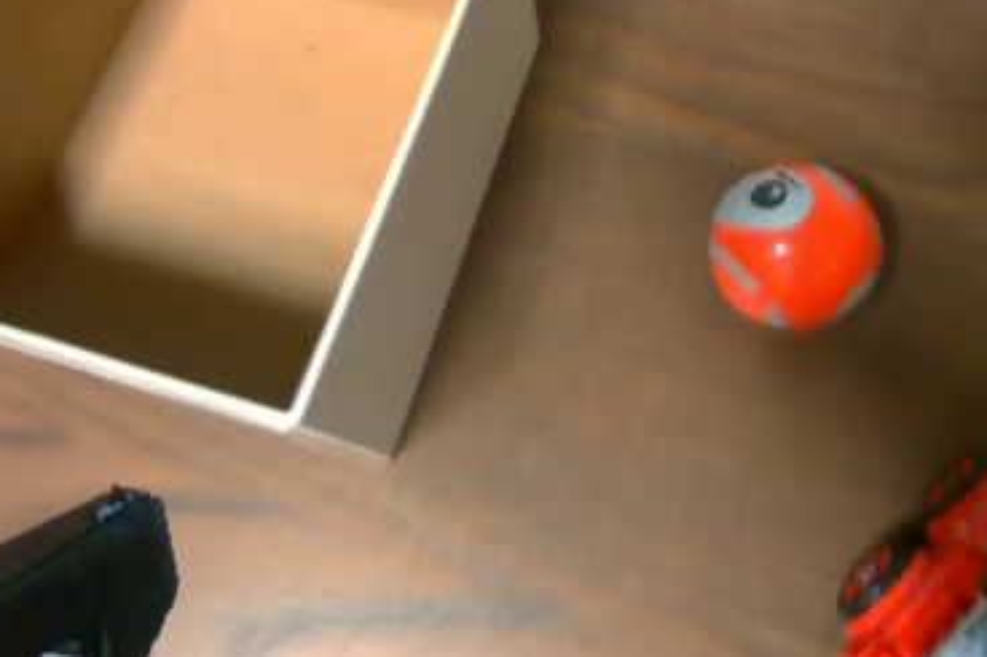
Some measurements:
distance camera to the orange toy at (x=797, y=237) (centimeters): 28
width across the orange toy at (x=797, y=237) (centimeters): 6
